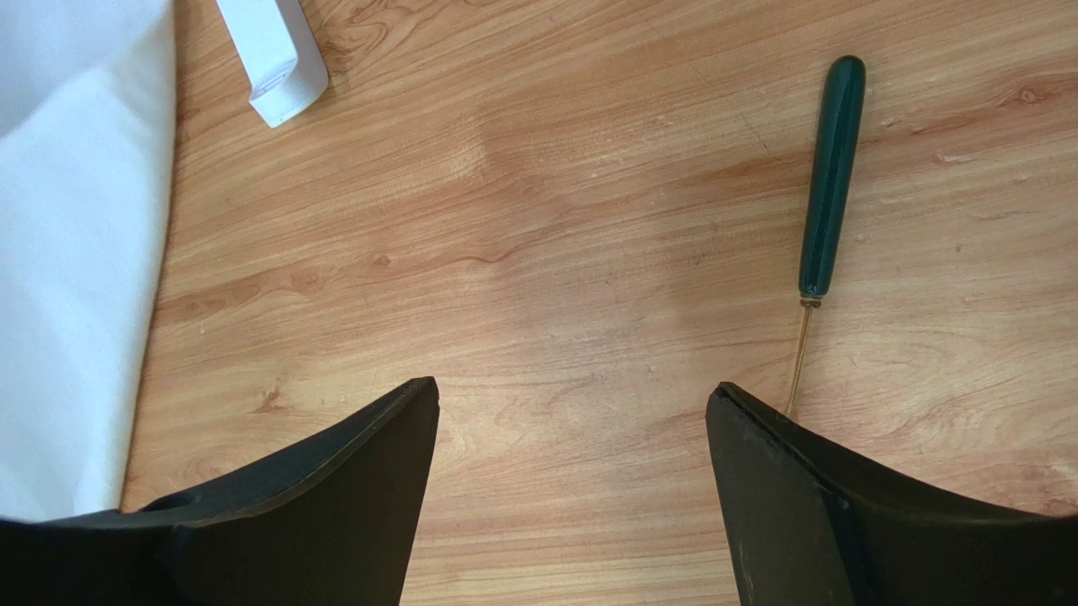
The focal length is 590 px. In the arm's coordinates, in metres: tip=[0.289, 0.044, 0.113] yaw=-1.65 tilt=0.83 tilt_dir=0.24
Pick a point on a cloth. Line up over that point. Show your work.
Cloth: at (86, 48)
Going straight down, the gripper lands at: (651, 339)
Offset right in the picture ≈ -0.323 m
Offset up in the picture ≈ 0.157 m
Picture right, in the arm's axes = (cos(yaw), sin(yaw)) = (cos(-1.65), sin(-1.65)) = (-0.079, -0.997)
Picture up, in the arm's axes = (-sin(yaw), cos(yaw)) = (0.997, -0.079)
Move = offset right * picture right + offset up * picture up = -0.323 * (-0.079, -0.997) + 0.157 * (0.997, -0.079) = (0.182, 0.310) m
Goal = tip + move = (0.289, 0.044) + (0.182, 0.310) = (0.471, 0.354) m
Length of the move = sqrt(0.182^2 + 0.310^2) = 0.359 m
Lined up already (within 0.02 m)? 0.359 >= 0.02, so no
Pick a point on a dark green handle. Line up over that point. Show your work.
Dark green handle: at (842, 102)
Going straight down, the gripper lands at: (651, 339)
Offset right in the picture ≈ 0.069 m
Offset up in the picture ≈ 0.085 m
Picture right, in the arm's axes = (cos(yaw), sin(yaw)) = (cos(-1.65), sin(-1.65)) = (-0.079, -0.997)
Picture up, in the arm's axes = (-sin(yaw), cos(yaw)) = (0.997, -0.079)
Move = offset right * picture right + offset up * picture up = 0.069 * (-0.079, -0.997) + 0.085 * (0.997, -0.079) = (0.079, -0.076) m
Goal = tip + move = (0.289, 0.044) + (0.079, -0.076) = (0.368, -0.032) m
Length of the move = sqrt(0.079^2 + (-0.076)^2) = 0.110 m
Lined up already (within 0.02 m)? 0.110 >= 0.02, so no
